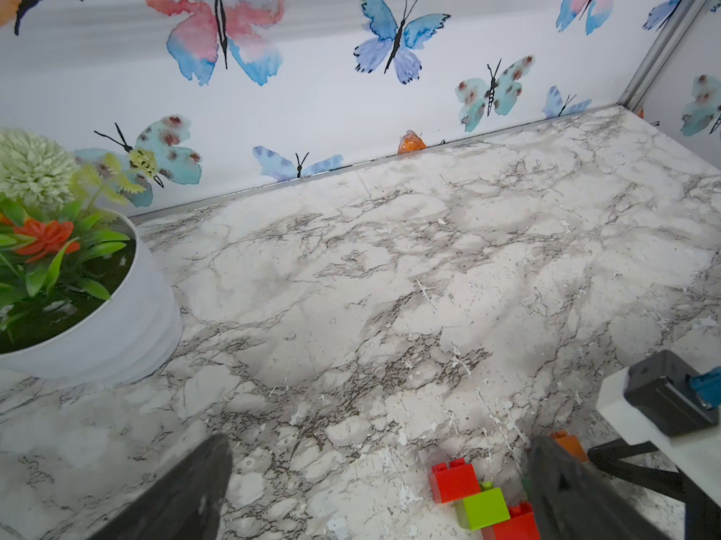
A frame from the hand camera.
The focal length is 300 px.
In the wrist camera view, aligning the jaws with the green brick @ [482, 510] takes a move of 8.0 cm right and 16.6 cm down.
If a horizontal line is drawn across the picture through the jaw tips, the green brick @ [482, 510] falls below it.
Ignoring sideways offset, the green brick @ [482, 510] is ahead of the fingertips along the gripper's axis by 6.8 cm.
